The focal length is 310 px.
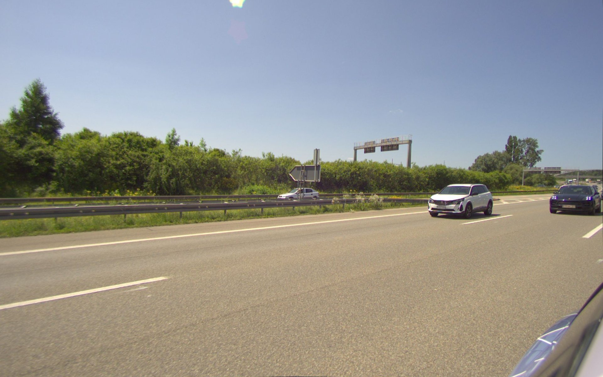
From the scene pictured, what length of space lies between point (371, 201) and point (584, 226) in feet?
33.2

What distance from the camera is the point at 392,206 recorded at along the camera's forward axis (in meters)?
21.1

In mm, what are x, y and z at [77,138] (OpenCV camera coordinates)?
(-21787, -4406, 30922)

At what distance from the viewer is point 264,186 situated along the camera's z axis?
1354 inches

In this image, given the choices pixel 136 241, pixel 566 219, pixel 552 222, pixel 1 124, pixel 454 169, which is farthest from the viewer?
pixel 454 169

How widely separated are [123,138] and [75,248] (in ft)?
90.1

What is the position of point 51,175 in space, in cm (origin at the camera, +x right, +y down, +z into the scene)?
(-2292, -81, 2899)

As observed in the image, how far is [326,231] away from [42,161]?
1184 inches

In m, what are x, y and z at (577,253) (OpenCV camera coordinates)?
(6.21, 1.47, 6.92)

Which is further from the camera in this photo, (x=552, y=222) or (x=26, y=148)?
(x=26, y=148)

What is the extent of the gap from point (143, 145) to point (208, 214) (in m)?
22.4

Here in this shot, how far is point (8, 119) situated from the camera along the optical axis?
1087 inches

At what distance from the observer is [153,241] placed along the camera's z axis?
8163 millimetres

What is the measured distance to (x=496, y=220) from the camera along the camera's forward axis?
13.5m

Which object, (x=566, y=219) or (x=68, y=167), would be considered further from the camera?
(x=68, y=167)

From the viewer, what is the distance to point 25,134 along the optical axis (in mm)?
27780

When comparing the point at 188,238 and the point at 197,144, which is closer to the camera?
the point at 188,238

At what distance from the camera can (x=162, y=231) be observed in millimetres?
9965

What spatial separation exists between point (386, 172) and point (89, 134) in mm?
36515

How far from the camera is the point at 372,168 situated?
46.0 m

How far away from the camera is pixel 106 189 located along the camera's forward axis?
28.3m

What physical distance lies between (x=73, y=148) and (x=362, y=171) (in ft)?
108

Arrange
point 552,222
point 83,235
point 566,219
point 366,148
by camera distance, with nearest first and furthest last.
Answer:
point 83,235, point 552,222, point 566,219, point 366,148
